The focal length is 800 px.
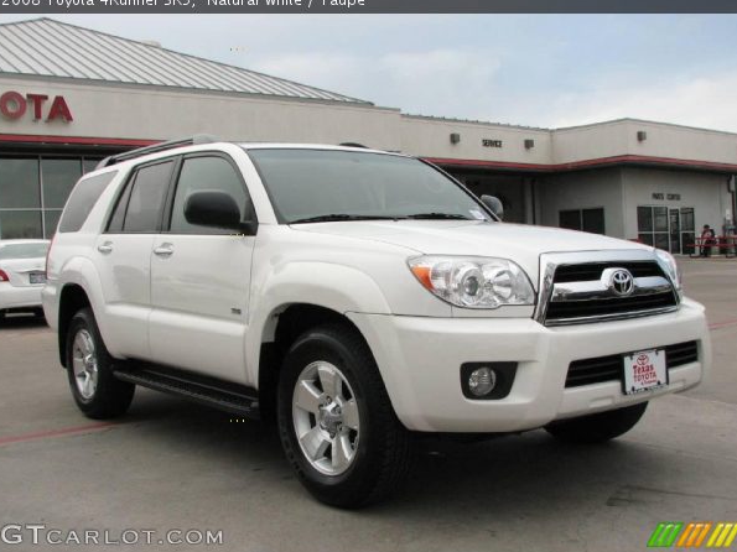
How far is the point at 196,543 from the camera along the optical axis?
3.50 m

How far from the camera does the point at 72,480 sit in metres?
4.48

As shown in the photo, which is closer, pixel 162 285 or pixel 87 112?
pixel 162 285

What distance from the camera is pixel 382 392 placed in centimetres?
357

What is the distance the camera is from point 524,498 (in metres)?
3.98

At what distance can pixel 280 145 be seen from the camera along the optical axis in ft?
16.6

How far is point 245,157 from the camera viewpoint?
4.73 m

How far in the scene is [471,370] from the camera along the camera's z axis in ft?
11.1

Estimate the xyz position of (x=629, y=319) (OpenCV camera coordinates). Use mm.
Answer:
(1247, 210, 3808)

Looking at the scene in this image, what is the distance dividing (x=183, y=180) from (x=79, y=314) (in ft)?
5.20

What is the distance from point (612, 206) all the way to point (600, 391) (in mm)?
31839

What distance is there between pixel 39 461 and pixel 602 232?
32.3 metres

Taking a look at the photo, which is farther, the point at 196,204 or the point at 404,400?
the point at 196,204

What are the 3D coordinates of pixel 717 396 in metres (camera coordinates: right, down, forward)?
(2.76, 0.95, 6.30)

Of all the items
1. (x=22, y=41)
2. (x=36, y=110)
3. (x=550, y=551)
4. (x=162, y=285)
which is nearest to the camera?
(x=550, y=551)

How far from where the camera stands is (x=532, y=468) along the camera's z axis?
4.50 metres

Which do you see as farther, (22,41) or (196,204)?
(22,41)

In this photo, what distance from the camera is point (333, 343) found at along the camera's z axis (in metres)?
3.75

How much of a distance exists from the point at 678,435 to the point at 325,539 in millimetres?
2791

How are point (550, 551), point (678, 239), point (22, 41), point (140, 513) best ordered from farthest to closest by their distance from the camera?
point (678, 239), point (22, 41), point (140, 513), point (550, 551)

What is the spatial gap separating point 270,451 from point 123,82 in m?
19.4

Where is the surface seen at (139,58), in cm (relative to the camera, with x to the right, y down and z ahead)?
(-769, -729, 2708)

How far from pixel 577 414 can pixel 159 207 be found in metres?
3.14
